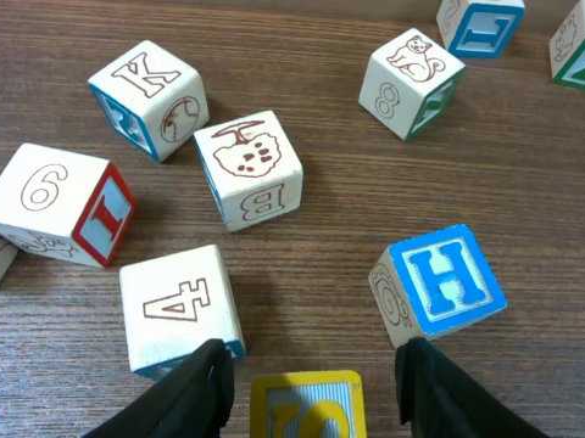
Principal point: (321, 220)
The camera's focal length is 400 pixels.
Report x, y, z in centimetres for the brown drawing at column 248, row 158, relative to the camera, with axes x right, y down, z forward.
[-2.5, -2.1, 13.6]
